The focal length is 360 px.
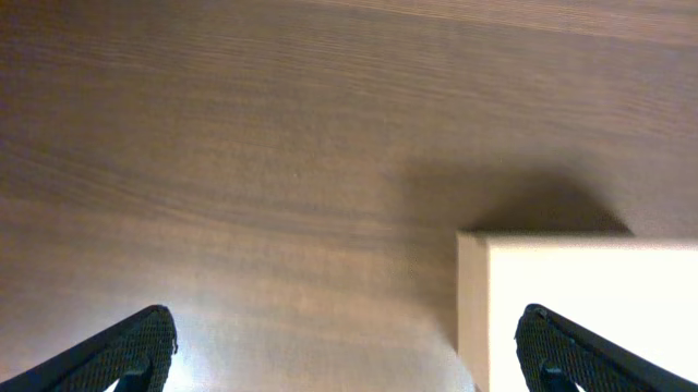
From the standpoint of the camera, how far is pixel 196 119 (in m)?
0.41

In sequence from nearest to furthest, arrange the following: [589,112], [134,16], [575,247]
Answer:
[575,247], [589,112], [134,16]

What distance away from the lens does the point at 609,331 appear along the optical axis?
0.29m

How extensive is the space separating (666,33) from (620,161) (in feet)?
0.52

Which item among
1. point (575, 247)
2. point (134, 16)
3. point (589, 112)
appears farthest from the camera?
point (134, 16)

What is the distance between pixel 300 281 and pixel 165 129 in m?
0.24

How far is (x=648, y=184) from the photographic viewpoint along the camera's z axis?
1.273ft

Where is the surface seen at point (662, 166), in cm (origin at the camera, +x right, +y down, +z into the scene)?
(34.7, -3.5, 38.8)

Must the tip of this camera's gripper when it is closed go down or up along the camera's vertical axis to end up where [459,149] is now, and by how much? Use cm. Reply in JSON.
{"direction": "up", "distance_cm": 8.8}

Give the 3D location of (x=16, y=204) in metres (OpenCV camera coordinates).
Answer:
(-0.397, 0.008, 0.418)

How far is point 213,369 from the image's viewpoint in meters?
0.40

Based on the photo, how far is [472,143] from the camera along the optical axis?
1.309ft

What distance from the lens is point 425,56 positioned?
1.337 feet

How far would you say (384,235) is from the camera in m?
0.40

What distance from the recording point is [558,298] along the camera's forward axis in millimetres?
289

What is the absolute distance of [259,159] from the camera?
40.8 cm

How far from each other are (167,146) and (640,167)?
0.54 metres

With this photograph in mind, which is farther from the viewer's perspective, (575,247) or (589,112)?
(589,112)

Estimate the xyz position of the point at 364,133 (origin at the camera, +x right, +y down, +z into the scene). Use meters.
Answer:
(0.017, -0.073, 0.405)

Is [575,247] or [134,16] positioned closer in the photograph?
[575,247]

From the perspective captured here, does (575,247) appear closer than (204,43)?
Yes

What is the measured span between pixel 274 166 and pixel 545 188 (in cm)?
30.6

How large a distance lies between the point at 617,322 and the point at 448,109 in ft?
0.84

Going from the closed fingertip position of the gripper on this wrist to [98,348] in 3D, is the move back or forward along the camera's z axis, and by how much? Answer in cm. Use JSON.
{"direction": "back", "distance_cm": 2.7}

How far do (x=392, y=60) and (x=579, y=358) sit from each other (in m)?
0.39

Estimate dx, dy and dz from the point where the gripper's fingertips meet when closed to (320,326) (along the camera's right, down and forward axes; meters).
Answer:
(-0.032, 0.110, 0.298)

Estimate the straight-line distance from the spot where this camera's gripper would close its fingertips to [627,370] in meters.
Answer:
0.06
